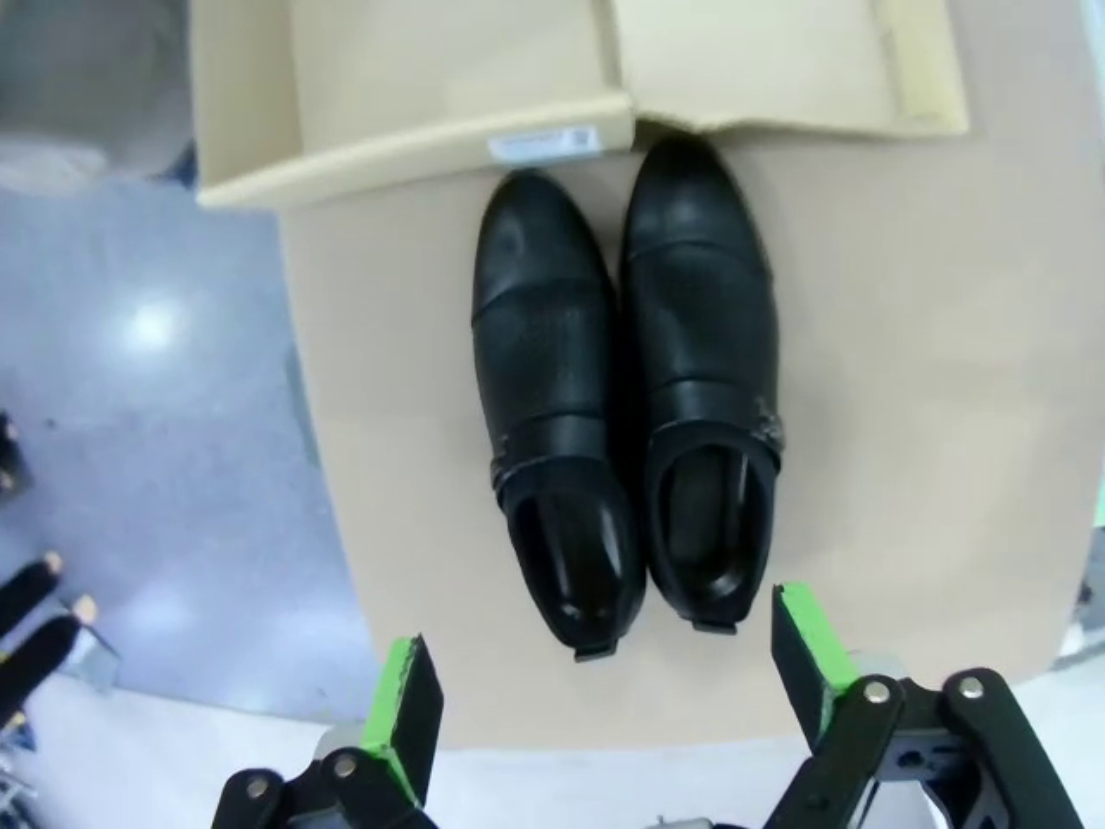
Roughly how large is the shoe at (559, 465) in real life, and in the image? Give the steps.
Actual size ≈ 27.4 cm
Edges: (526, 171), (582, 658)
Size in pixels = sqrt((582 - 526)^2 + (658 - 171)^2) = 490 px
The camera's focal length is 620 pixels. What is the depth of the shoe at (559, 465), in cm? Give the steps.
Depth = focal length * actual size / size in pixels = 620 * 27.4 / 490 = 34.7 cm
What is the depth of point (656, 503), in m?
0.31
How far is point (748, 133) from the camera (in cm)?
32.7
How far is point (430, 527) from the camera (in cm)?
42.5
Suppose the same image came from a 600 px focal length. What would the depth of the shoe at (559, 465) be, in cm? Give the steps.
Depth = focal length * actual size / size in pixels = 600 * 27.4 / 490 = 33.6 cm
